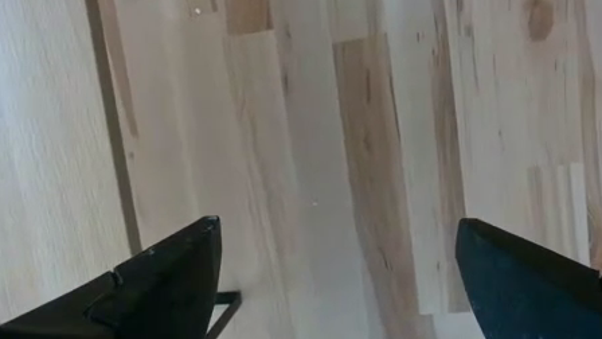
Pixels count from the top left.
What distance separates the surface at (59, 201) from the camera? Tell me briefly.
The surface at (59, 201) is at a depth of 24.0 cm.
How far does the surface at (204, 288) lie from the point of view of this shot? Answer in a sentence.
The surface at (204, 288) lies at roughly 9.4 cm from the camera.
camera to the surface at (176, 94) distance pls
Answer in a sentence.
The estimated depth of the surface at (176, 94) from the camera is 37.3 cm.
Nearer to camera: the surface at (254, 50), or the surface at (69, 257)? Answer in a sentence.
Looking at the surface at (254, 50) and the surface at (69, 257), what sits nearer the lens is the surface at (69, 257).
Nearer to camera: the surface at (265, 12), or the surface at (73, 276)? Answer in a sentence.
Out of the surface at (265, 12) and the surface at (73, 276), closest to the camera is the surface at (73, 276).
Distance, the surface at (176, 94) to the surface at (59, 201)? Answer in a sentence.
The vector from the surface at (176, 94) to the surface at (59, 201) has a length of 15.8 cm.
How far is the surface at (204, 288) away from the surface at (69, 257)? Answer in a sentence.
The estimated distance from the surface at (69, 257) to the surface at (204, 288) is 18.7 cm.
